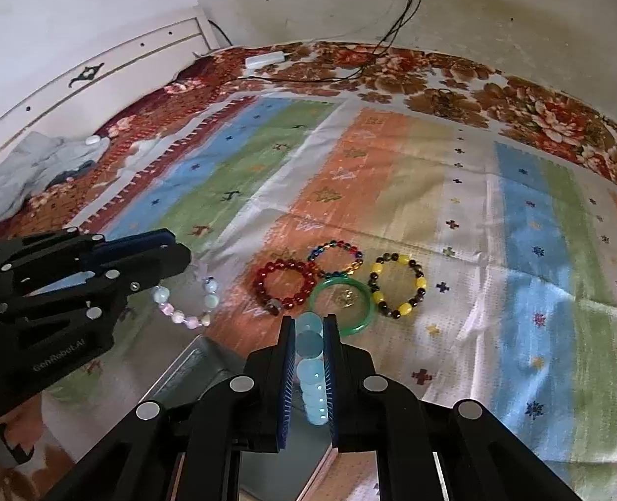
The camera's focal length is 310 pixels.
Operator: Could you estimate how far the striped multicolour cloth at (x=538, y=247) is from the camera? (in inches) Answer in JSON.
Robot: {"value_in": 14}
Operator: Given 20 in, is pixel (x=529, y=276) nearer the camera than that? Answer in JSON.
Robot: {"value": true}
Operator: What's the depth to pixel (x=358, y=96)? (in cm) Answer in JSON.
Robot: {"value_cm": 73}
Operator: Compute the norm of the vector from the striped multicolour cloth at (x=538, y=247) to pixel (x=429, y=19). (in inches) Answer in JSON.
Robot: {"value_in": 32}
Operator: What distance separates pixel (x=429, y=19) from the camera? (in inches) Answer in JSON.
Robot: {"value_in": 28}
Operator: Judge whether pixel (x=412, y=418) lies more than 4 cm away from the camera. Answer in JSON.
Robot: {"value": true}
